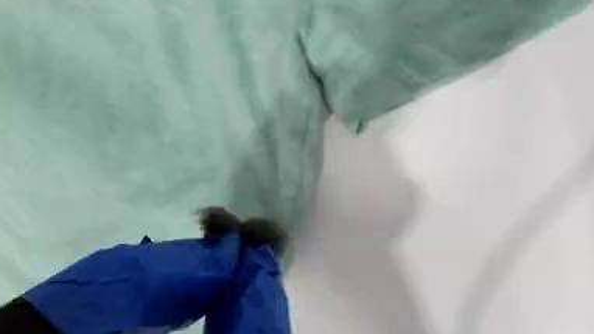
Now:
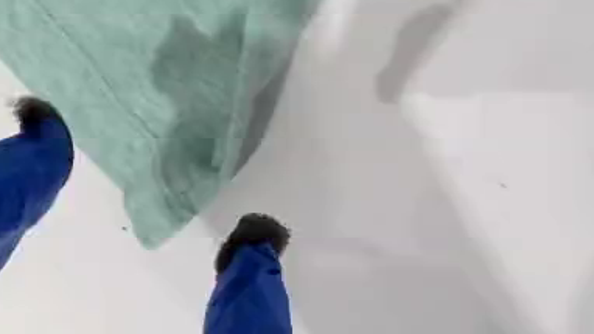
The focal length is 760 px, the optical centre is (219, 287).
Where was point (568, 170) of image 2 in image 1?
out of view
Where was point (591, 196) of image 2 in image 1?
out of view
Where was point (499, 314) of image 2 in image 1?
out of view
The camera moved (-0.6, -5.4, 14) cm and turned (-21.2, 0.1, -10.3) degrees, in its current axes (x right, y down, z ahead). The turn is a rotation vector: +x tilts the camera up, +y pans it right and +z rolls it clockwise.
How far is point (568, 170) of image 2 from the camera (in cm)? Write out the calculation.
Same point in image 1: out of view, so can't triangulate
Depth ≈ 15.9 cm
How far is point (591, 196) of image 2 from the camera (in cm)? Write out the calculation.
Same point in image 1: out of view, so can't triangulate
Depth ≈ 15.8 cm
